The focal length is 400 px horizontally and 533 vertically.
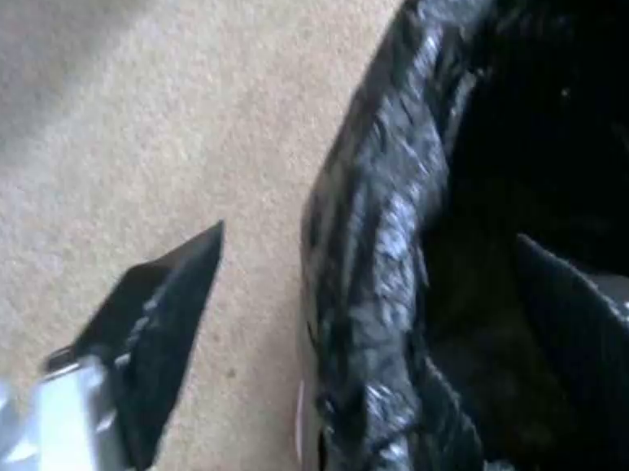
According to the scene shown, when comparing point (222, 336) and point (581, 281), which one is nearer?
point (581, 281)

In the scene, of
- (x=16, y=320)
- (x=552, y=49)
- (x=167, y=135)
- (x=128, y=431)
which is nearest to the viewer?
(x=128, y=431)

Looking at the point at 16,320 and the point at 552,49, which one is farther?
the point at 16,320

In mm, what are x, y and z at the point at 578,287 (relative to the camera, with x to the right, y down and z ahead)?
(58, 9, 83)

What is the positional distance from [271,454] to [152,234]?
172 mm

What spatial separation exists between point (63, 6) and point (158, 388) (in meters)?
0.421

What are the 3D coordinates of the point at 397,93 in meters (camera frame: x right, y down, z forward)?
(0.020, -0.026, 0.096)

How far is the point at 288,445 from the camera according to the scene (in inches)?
12.60

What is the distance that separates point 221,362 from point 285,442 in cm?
7.1

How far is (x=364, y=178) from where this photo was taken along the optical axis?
8.9 centimetres

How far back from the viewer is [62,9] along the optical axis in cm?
39.4

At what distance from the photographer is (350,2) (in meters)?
0.474

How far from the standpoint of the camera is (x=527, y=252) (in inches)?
4.04

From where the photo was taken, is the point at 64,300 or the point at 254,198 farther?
the point at 254,198

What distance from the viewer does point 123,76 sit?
38.6 cm

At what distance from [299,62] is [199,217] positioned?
0.170 m

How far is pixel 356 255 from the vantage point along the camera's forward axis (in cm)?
8.4

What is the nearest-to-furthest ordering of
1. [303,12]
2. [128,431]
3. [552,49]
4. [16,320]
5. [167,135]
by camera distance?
[128,431]
[552,49]
[16,320]
[167,135]
[303,12]

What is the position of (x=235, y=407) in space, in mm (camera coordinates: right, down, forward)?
(-63, 104, 322)

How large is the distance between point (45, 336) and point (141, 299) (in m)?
0.290

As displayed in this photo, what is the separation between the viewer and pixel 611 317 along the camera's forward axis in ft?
0.242

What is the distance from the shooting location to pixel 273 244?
1.207ft

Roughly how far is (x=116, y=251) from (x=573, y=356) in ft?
1.110
